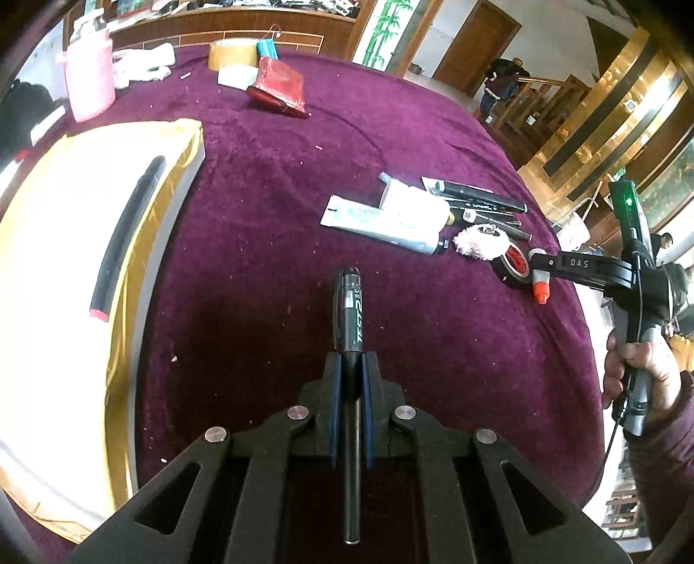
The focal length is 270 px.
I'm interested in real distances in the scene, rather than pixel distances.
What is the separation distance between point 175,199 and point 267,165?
0.333 ft

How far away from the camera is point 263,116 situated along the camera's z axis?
254mm

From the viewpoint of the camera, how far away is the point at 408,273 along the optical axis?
0.212 metres

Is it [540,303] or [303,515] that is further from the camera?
[540,303]

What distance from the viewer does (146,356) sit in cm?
12.4

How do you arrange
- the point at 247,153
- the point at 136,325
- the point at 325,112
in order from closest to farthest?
the point at 136,325
the point at 247,153
the point at 325,112

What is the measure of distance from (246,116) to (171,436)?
32.2 centimetres

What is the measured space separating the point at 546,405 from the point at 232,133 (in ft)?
1.421

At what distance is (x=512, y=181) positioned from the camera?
37.2 centimetres

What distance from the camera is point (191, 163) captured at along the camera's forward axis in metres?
0.155

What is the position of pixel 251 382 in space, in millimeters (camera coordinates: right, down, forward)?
(-56, 52, 141)

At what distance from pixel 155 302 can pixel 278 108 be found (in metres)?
0.259

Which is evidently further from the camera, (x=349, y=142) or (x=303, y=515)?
(x=349, y=142)

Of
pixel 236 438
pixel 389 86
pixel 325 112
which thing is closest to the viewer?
pixel 236 438

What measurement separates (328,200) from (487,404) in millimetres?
219

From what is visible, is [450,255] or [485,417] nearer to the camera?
[485,417]

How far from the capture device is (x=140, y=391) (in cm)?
11.4

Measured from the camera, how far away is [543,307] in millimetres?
256

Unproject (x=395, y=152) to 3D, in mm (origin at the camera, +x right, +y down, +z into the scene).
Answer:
(58, -174, 294)

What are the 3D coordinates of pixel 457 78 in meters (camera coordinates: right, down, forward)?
(1.887, -3.691, 3.177)

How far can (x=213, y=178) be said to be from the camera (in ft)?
0.637

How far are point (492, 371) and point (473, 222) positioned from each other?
0.476 ft

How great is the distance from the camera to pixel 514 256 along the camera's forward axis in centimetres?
25.5
